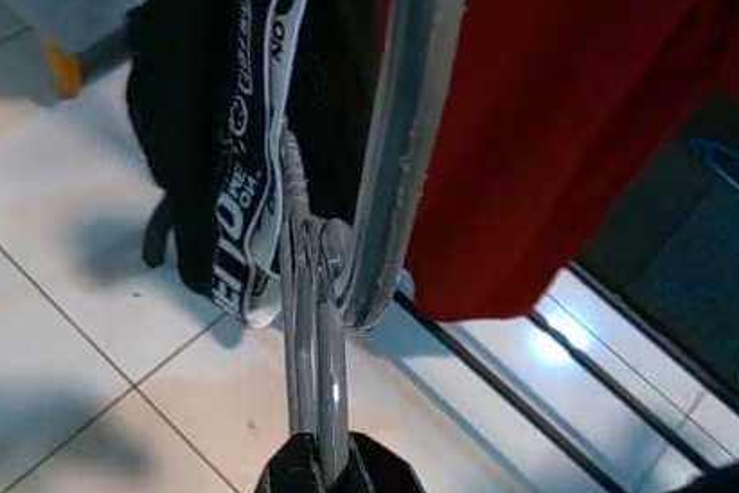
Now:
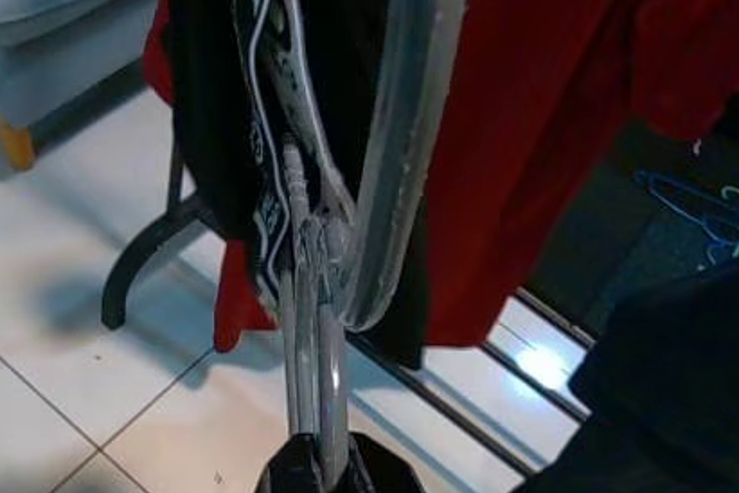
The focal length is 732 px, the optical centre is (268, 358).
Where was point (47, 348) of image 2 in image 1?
[86, 282]
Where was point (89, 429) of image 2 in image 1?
[124, 365]
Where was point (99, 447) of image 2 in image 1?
[134, 384]
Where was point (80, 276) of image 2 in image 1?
[121, 212]
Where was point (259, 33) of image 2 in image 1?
moved
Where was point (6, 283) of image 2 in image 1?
[48, 213]
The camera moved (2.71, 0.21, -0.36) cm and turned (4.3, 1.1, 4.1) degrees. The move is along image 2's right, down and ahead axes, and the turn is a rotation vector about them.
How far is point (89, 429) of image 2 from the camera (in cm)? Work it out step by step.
Same point in image 1: (124, 365)
Lens distortion: small
Corrected for the turn = (124, 365) rotated by (-4.3, -1.1, -4.1) degrees = (112, 431)
Parallax in x = 112 - 89 = 23 px
Pixels from centre = 112 - 268 = -156 px
Depth = (focal length × move right - pixels from centre × move ahead) / parallax = (732 × 2.71 - (-156) × (-0.36)) / 23 = (1983.72 - 56.16) / 23 = 1927.56 / 23 = 83.8 cm
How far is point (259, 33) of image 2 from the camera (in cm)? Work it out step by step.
Same point in image 1: it moved, so can't triangulate
Depth ≈ 14.0 cm
